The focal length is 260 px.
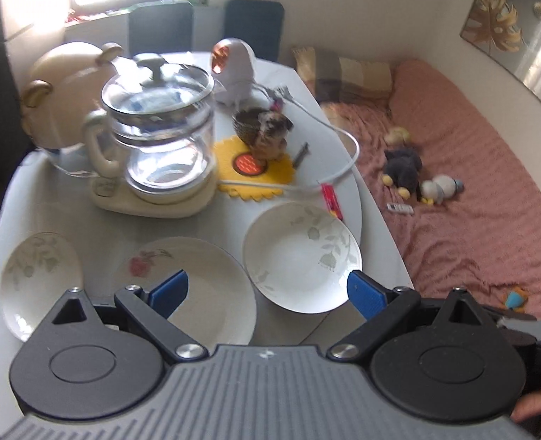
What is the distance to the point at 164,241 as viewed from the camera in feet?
1.17

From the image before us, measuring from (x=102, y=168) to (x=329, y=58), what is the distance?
153.9 centimetres

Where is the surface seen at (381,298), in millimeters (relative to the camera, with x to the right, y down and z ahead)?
(49, 34, 106)

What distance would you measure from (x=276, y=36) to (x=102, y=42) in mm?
1047

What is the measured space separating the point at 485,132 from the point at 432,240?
72.8cm

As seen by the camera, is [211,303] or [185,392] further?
[211,303]

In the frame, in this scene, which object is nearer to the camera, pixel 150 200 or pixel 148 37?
pixel 150 200

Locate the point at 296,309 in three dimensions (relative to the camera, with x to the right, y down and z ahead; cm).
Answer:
(3.6, 12.5, 35.5)

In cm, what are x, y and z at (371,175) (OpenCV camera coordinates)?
(46.4, -20.2, 115.3)

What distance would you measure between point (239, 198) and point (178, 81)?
23.2 centimetres

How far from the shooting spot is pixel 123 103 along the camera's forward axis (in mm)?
262

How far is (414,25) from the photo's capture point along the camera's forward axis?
4.190 feet

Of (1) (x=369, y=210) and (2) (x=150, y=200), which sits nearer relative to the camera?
(2) (x=150, y=200)

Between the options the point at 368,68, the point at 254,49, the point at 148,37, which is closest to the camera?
the point at 148,37

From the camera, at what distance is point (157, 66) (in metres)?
0.27

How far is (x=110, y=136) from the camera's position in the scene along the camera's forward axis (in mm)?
305

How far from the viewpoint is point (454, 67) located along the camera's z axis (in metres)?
1.24

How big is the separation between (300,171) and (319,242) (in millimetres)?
167

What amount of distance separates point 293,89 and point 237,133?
376 millimetres

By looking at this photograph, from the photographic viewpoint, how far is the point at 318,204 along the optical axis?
0.50 m

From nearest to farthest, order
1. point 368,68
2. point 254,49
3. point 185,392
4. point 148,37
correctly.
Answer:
1. point 185,392
2. point 148,37
3. point 254,49
4. point 368,68

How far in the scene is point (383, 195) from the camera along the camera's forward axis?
1.10 meters

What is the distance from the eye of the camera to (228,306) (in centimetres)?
33.1
